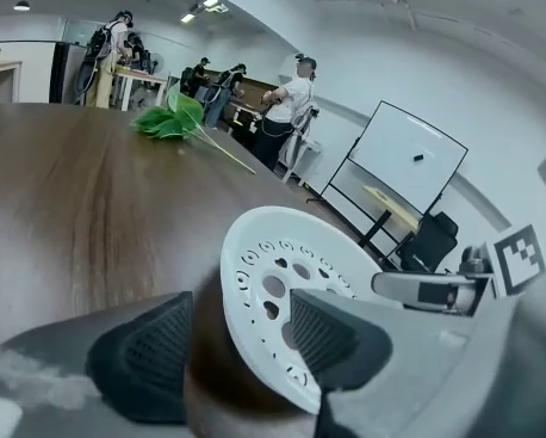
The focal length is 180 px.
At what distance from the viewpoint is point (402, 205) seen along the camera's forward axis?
2.10 meters

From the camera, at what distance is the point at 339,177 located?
2.61 meters

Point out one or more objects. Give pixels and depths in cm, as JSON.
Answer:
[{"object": "tray", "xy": [262, 272], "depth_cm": 15.0}]

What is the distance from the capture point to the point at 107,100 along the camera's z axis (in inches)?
54.40

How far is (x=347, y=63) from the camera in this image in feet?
7.08

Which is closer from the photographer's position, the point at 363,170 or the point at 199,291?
the point at 199,291

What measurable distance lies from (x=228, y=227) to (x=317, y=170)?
2.89m

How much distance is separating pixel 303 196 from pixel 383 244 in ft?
4.26

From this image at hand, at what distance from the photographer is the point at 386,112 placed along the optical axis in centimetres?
189.4

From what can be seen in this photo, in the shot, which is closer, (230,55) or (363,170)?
(363,170)

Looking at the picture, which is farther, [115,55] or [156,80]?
[156,80]

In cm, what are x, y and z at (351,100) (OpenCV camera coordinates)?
(120.7, -168.4, 228.5)

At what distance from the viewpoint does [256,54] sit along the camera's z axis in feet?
10.59

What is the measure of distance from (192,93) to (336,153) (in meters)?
4.53

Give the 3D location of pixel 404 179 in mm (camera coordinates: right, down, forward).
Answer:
(1560, -425, 1912)

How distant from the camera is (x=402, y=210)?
173.6 cm

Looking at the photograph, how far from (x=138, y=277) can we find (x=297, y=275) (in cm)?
13.5

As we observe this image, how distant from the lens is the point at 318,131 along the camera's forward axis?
275.9 centimetres
